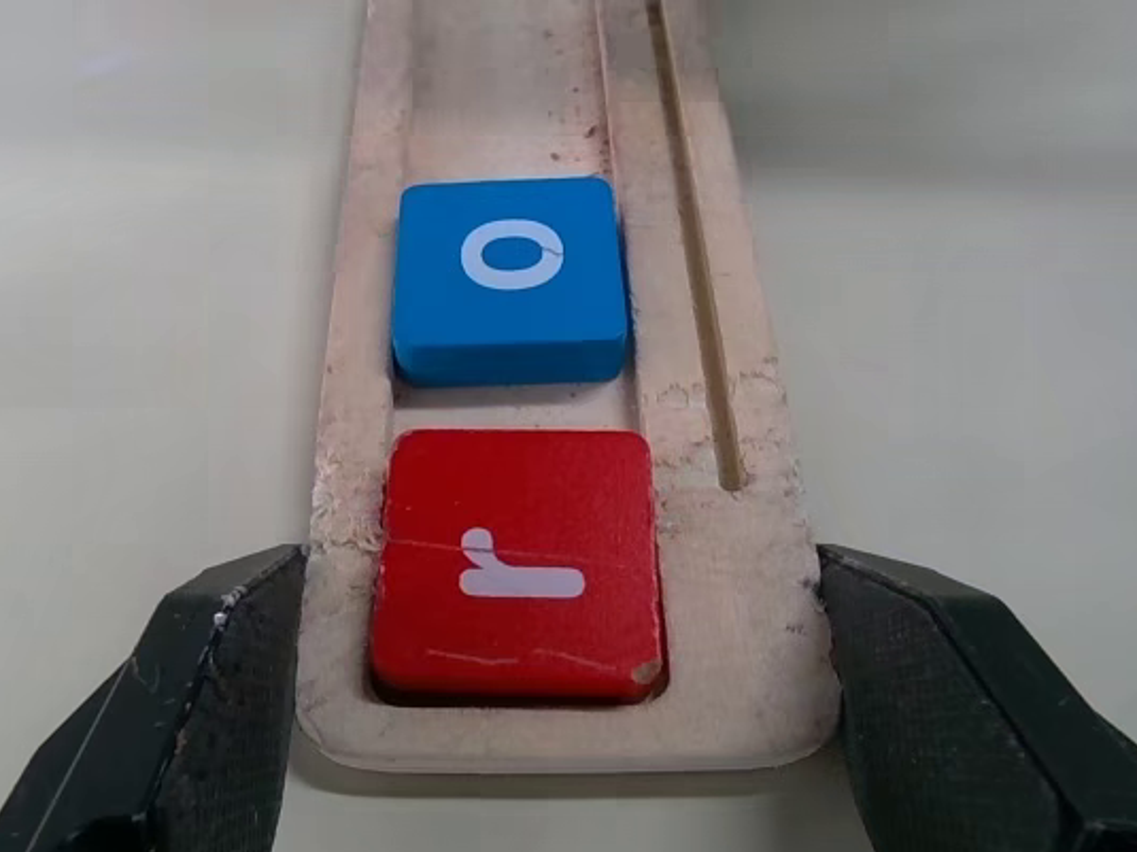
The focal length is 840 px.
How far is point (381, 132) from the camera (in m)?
0.141
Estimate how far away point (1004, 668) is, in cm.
6.9
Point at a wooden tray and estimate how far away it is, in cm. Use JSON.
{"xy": [496, 86], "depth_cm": 14.8}
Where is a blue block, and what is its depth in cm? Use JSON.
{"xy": [511, 296], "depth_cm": 11.4}
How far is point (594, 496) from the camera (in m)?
0.099
